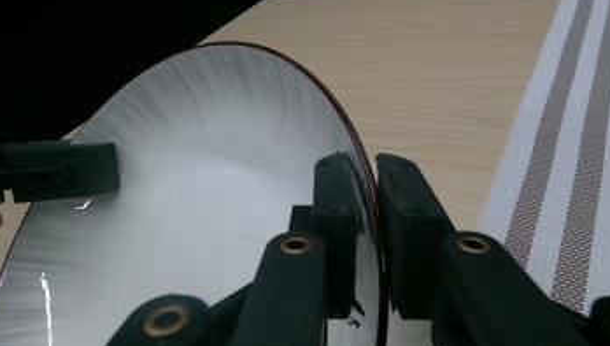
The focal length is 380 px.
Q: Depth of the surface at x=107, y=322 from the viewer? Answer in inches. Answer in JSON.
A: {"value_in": 6.9}
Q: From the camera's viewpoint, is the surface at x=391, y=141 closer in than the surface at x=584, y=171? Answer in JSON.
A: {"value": false}
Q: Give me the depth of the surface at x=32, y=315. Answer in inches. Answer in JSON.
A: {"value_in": 6.9}
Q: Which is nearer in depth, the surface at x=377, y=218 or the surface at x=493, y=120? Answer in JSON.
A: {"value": "surface at x=377, y=218"}
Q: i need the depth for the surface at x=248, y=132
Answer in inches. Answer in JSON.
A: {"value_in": 6.2}
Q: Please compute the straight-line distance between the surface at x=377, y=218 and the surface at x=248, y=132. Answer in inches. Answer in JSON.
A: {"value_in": 3.3}
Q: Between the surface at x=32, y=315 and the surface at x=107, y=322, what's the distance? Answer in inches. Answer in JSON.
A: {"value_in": 1.3}
